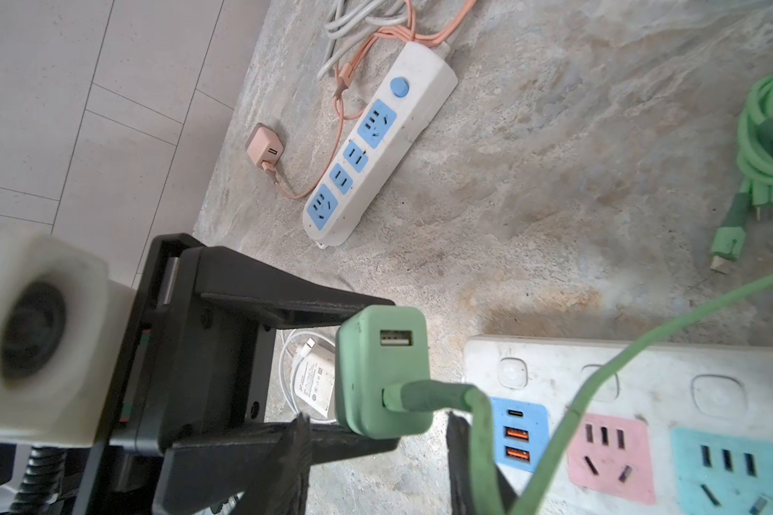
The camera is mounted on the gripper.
In this image, the depth of the green square plug located at (382, 338) is roughly 10.9 cm.
In this image, the depth of the white power strip located at (420, 81) is roughly 26.0 cm.
In the eye-in-hand camera, the up/down gap between the gripper's aim and the white power strip located at (420, 81) is 9.1 cm up.
For the arm to point straight at the green square plug located at (382, 338), its up/down shift in the gripper's own frame is 1.5 cm up.
